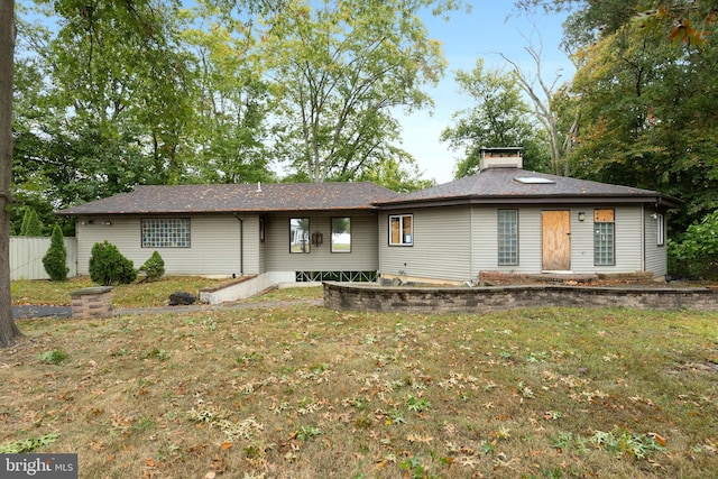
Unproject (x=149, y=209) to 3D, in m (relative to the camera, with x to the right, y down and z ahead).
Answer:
(-8.27, -1.20, 13.82)

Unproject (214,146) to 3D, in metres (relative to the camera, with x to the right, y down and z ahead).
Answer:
(-9.29, -6.00, 22.52)

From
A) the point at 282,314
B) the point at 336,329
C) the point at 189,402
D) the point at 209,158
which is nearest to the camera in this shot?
the point at 189,402

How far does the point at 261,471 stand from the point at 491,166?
558 inches

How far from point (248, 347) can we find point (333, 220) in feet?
32.8

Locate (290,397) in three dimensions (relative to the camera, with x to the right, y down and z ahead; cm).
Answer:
(-72, 164, 363)

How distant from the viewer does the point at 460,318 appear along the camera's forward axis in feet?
22.7

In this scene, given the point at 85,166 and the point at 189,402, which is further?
the point at 85,166

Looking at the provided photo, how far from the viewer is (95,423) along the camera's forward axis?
312cm

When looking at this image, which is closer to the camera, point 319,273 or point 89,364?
point 89,364

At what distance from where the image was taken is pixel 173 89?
7168mm

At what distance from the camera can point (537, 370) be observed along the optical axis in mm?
4262

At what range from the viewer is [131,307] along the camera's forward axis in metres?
8.70

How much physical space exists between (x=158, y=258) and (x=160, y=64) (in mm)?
7796

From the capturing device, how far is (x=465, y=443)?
2.83 m

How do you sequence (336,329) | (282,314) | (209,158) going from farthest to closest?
1. (209,158)
2. (282,314)
3. (336,329)

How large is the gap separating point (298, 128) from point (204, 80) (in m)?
20.6

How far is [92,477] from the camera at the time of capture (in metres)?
2.43

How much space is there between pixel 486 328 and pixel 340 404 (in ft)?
11.7

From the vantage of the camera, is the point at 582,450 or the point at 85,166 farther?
the point at 85,166

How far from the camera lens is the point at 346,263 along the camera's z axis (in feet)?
48.5

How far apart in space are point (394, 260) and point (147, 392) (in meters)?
10.1

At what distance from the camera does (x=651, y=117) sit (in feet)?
50.8
